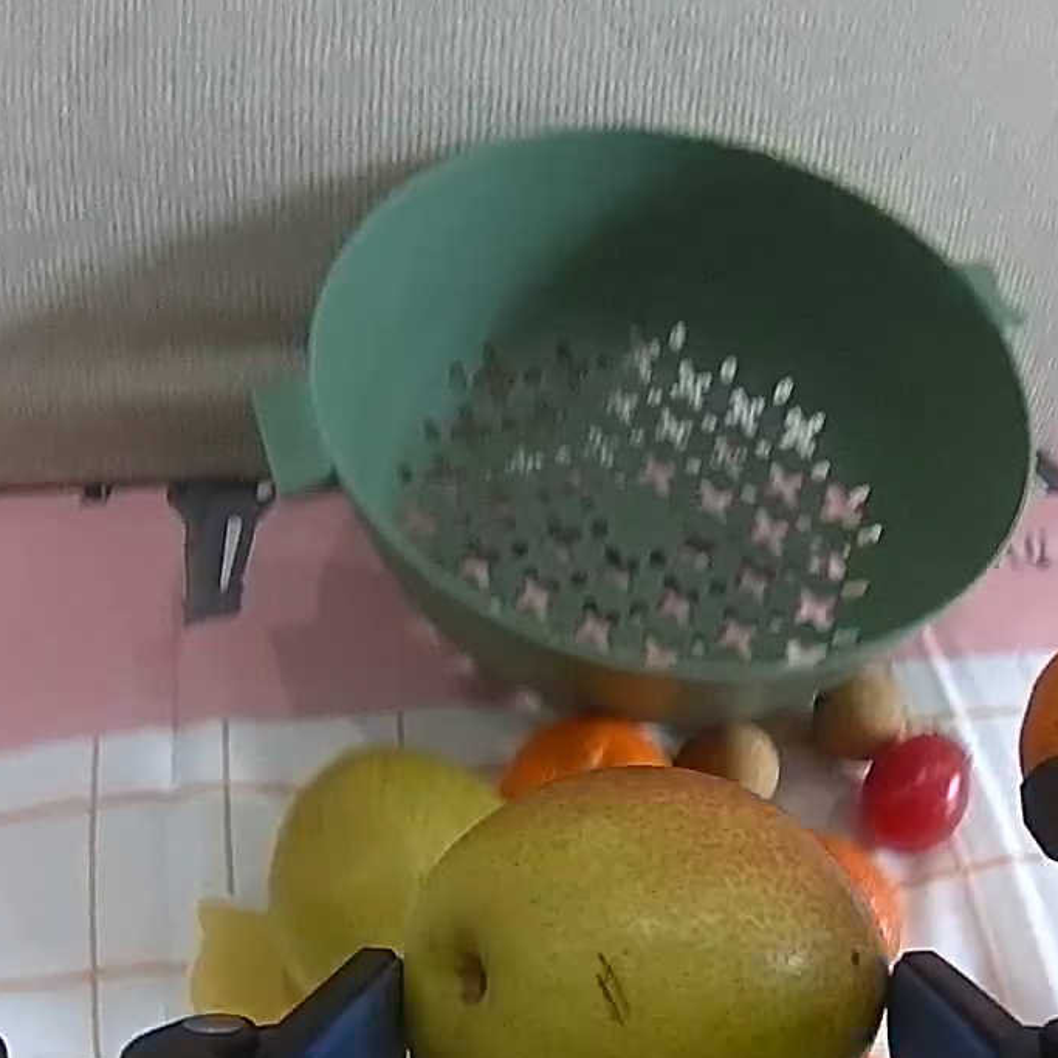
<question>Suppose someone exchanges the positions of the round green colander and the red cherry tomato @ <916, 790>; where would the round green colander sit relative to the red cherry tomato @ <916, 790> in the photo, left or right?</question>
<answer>Right.</answer>
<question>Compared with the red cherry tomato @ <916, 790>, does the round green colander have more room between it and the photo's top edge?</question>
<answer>No.</answer>
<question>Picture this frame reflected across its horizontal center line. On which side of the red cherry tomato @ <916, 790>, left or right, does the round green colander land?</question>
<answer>Left.</answer>
